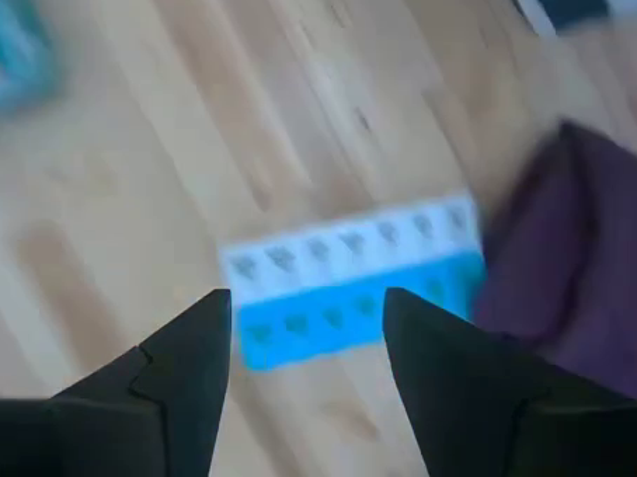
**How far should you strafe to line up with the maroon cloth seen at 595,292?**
right 203 mm

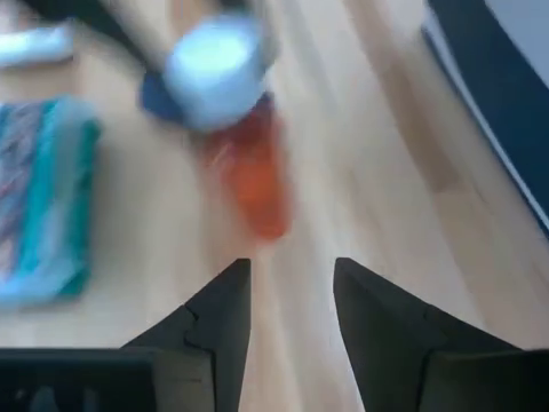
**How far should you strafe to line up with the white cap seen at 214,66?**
left 24 mm

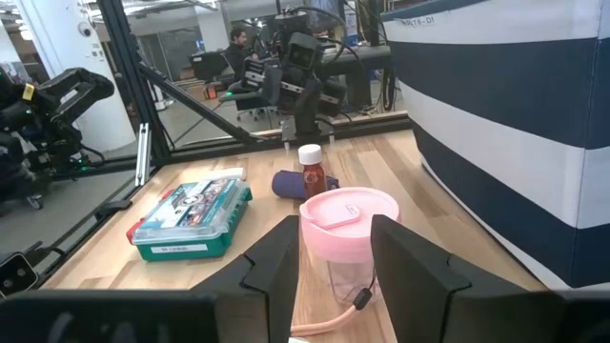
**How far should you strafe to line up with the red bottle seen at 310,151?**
left 5 mm

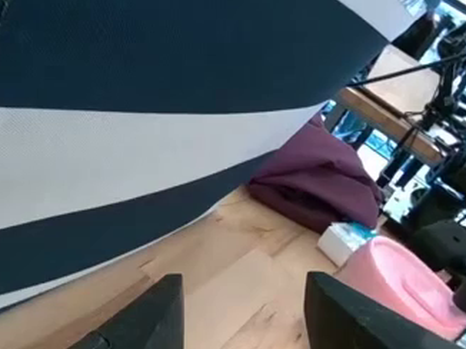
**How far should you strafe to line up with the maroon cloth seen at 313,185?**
right 111 mm

